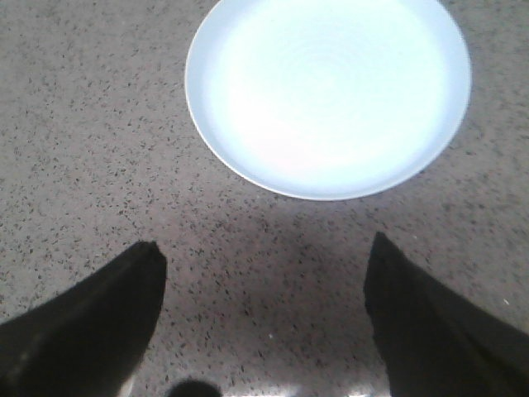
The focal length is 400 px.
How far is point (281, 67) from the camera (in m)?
0.30
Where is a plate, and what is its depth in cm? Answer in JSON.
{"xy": [327, 99], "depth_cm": 28.3}
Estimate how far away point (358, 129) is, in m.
0.27
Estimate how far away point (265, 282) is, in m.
0.24
